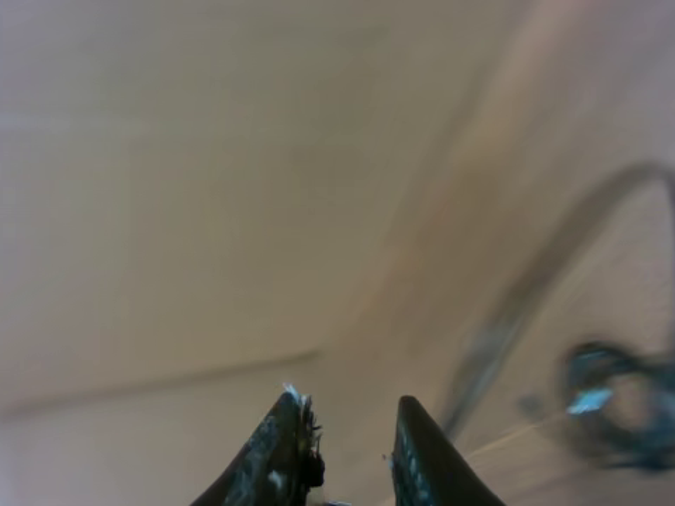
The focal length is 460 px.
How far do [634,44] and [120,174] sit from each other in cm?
56.4

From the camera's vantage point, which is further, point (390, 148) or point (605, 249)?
point (390, 148)

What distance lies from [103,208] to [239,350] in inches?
21.02

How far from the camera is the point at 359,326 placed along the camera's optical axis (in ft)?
3.153

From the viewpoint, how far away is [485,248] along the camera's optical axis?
61.5 cm

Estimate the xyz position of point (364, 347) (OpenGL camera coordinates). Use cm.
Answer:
(5.8, -19.8, -95.0)

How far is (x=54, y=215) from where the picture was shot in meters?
0.564

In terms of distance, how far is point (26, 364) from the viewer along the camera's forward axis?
31.56 inches

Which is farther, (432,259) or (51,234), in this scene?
(432,259)

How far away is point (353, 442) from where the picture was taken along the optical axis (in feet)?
3.409

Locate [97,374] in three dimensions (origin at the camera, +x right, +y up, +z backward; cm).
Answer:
(-46.6, -23.7, -90.7)

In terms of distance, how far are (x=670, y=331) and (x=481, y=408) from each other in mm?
300

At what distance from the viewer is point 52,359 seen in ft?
2.661

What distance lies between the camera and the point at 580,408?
0.505 m

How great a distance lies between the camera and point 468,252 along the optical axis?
64.4 centimetres

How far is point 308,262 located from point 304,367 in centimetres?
45.0

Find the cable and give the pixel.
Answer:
(530, 294)

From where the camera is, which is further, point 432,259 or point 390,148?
point 432,259
